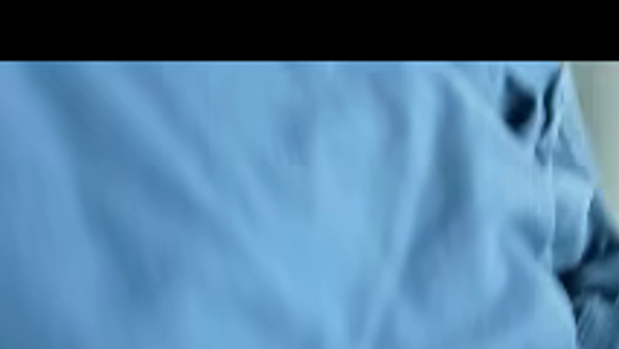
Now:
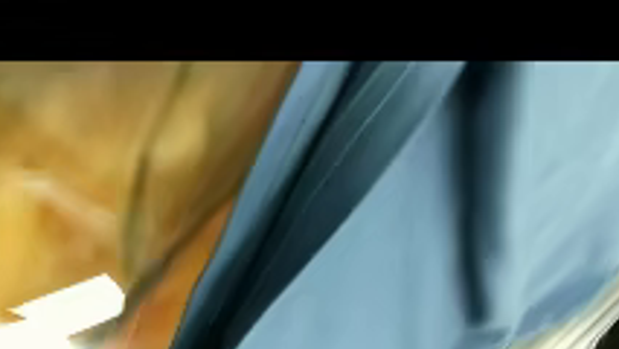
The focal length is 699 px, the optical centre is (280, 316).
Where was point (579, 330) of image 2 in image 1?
out of view
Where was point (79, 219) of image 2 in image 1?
out of view
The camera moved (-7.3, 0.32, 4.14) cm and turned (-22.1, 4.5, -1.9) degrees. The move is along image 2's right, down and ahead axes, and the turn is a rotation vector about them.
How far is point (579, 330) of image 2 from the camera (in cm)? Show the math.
Same point in image 1: out of view, so can't triangulate
Estimated depth ≈ 69.9 cm
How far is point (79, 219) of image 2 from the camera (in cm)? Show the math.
Same point in image 1: out of view, so can't triangulate
Estimated depth ≈ 16.5 cm
